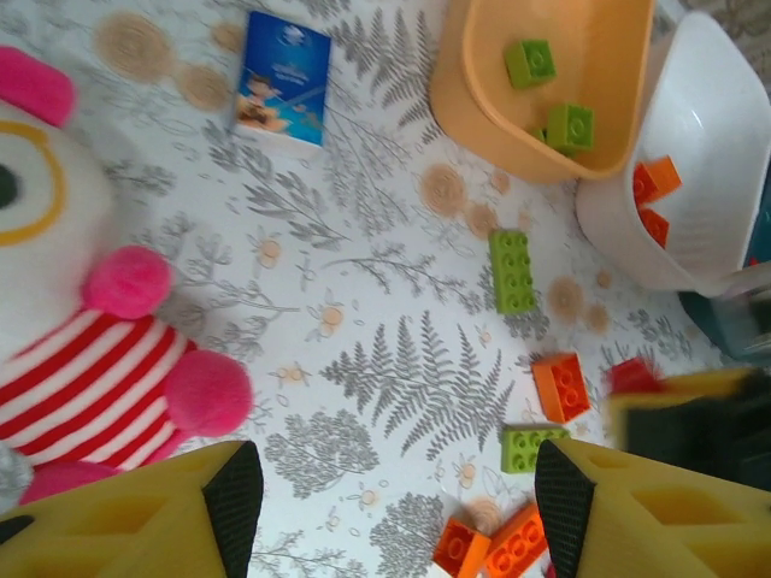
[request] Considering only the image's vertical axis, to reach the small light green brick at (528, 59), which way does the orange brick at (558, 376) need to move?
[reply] Up.
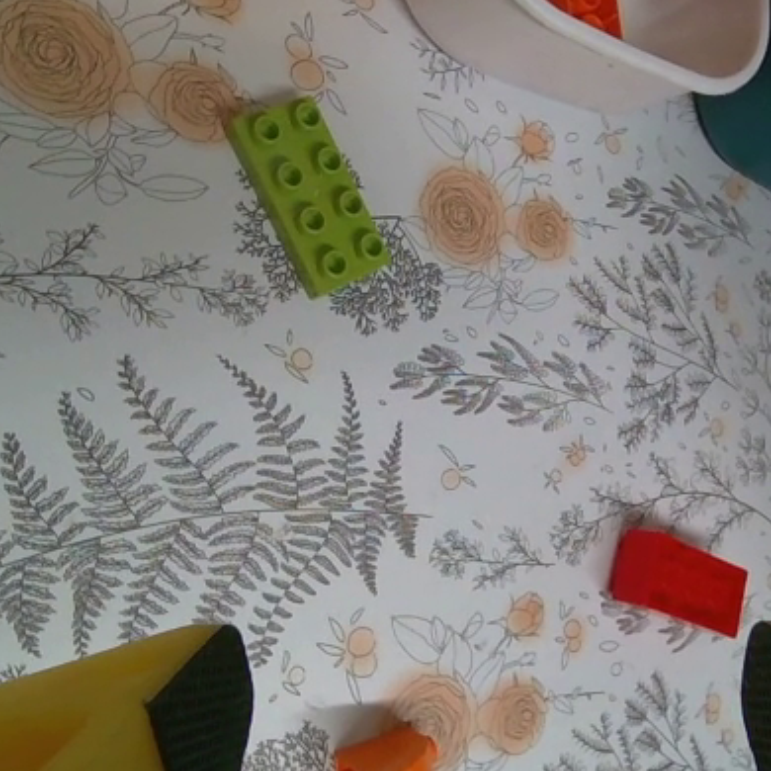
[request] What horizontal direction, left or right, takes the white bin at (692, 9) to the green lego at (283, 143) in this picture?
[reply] Left.
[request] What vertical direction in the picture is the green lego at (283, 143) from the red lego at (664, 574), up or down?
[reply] Up.
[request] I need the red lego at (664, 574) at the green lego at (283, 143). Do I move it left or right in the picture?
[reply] Left.
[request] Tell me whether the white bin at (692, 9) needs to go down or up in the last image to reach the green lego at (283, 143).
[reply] Down.
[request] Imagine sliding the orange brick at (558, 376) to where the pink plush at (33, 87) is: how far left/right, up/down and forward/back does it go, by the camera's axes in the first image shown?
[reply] Left 0.282 m, up 0.153 m, back 0.167 m.
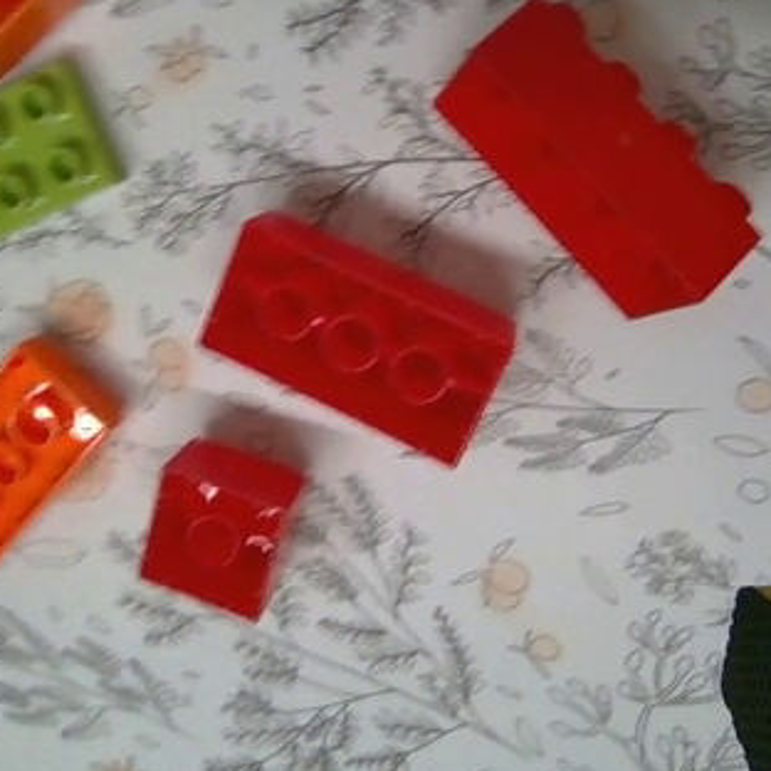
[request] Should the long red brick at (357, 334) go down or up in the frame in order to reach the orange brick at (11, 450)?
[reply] Down.
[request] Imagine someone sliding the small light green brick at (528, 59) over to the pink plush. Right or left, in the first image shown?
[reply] Left.
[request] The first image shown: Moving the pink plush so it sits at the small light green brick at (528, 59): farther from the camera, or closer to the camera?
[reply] Farther.
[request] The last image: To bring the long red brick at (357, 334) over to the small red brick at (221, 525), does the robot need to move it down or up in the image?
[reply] Down.
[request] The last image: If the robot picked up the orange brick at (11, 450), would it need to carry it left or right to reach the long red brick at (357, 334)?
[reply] Right.
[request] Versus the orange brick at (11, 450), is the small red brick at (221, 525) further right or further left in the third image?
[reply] Right.
